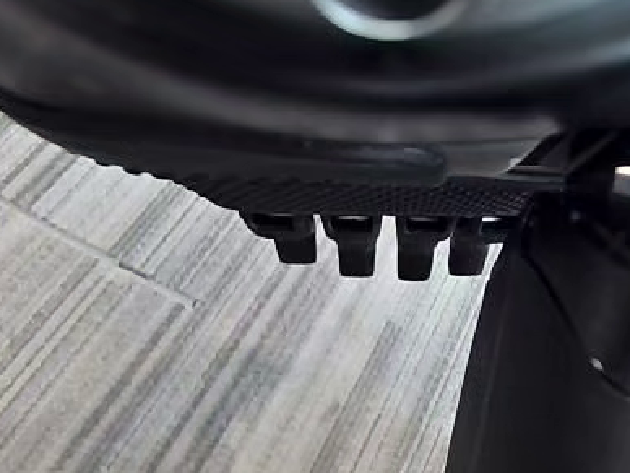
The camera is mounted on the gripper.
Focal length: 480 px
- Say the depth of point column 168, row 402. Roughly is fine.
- I'd say 0.50 m.
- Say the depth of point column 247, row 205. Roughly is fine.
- I'd say 0.09 m.
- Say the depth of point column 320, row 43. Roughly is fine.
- I'd say 0.05 m.
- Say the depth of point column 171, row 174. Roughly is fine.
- I'd say 0.08 m.
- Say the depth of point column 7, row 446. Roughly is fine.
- I'd say 0.49 m.
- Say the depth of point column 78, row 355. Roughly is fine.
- I'd say 0.52 m.
